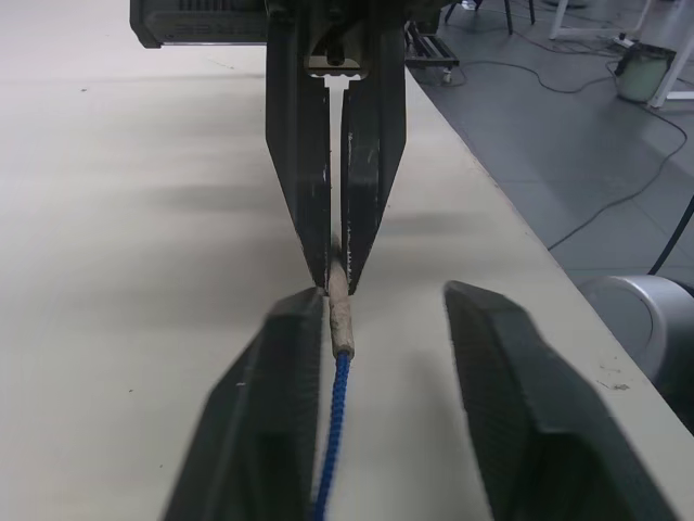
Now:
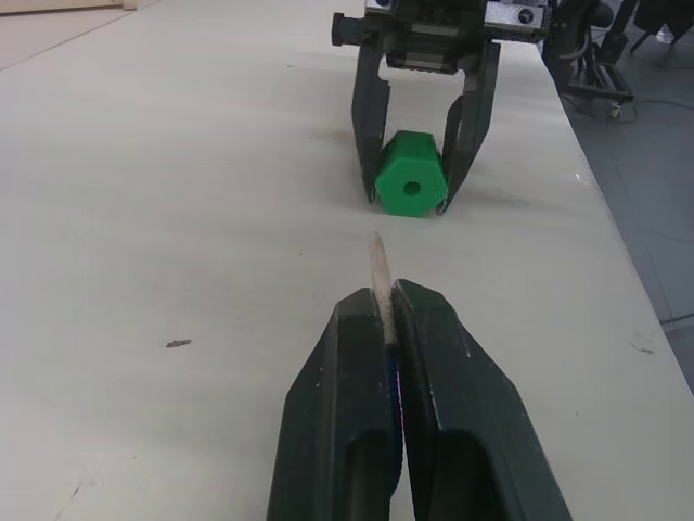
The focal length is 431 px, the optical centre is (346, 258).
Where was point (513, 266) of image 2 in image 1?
hidden
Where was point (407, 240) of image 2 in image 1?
hidden
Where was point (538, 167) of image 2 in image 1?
[425, 162]
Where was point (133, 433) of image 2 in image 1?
out of view
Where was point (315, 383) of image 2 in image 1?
on the gripper
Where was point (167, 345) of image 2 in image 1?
out of view
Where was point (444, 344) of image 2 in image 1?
on the gripper
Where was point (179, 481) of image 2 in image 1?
out of view
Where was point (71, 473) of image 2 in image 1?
out of view
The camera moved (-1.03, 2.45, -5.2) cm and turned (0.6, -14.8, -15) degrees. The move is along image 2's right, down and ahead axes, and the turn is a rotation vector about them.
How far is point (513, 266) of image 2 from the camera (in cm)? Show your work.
Match in image 1: hidden, so can't triangulate
Depth ≈ 17.0 cm
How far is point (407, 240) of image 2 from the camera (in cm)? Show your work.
Match in image 1: hidden, so can't triangulate
Depth ≈ 17.9 cm
